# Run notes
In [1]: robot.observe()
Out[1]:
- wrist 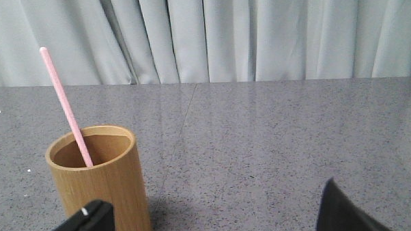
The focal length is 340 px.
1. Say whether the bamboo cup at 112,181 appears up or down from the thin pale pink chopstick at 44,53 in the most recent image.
Down
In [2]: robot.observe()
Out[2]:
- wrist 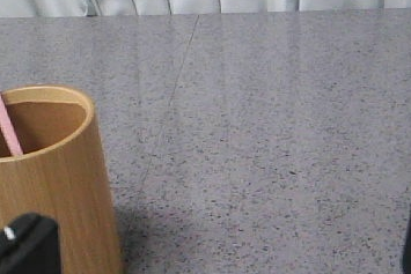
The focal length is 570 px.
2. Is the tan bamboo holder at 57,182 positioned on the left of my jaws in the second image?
Yep
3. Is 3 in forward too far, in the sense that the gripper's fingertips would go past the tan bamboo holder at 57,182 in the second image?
Nope
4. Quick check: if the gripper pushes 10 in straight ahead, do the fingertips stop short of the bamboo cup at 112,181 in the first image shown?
Nope
